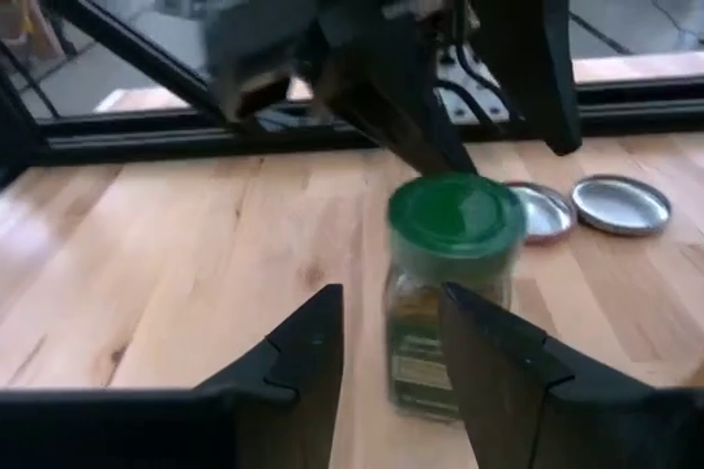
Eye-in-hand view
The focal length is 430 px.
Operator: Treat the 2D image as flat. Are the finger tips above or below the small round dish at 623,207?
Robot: The finger tips appear below the small round dish at 623,207 in the 2D image.
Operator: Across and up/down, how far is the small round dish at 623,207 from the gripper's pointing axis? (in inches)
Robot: Go 6.8 inches right and 1.1 inches down.
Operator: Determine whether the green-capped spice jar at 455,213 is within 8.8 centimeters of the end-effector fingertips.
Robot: Yes
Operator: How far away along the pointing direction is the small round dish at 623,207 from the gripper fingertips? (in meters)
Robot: Something like 0.176 meters.
